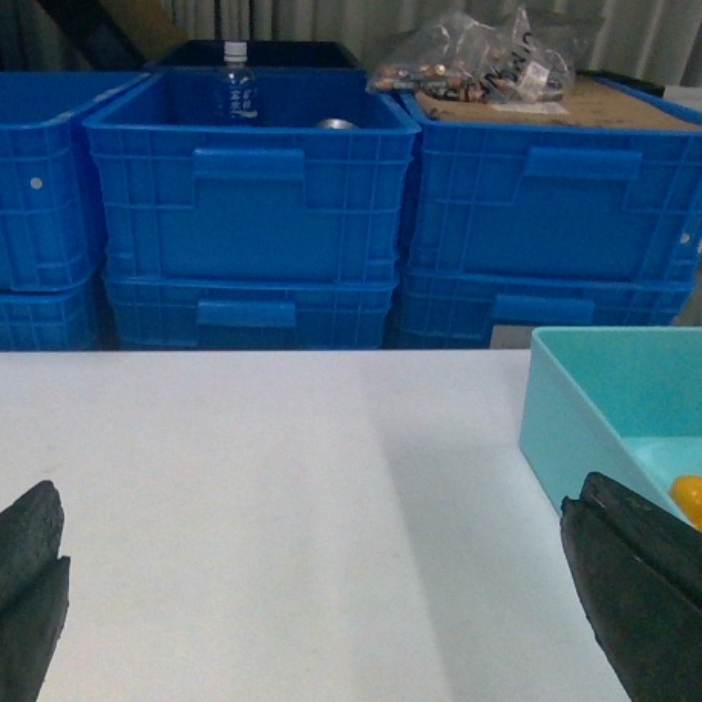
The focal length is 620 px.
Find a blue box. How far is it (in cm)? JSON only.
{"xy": [281, 200], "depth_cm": 59.4}
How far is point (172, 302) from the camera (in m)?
0.653
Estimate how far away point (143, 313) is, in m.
0.663
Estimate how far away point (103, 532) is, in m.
0.418
